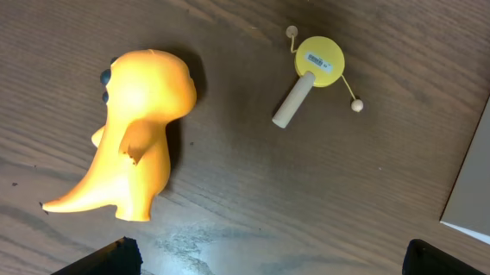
(1) If only the left half of the picture were kept, would the yellow dinosaur be cropped out?
(A) yes
(B) no
Solution: (B)
(2) From the wrist camera's view, on which side of the gripper, left or right, could another object sit without sharing the yellow dinosaur's side?
(A) left
(B) right
Solution: (B)
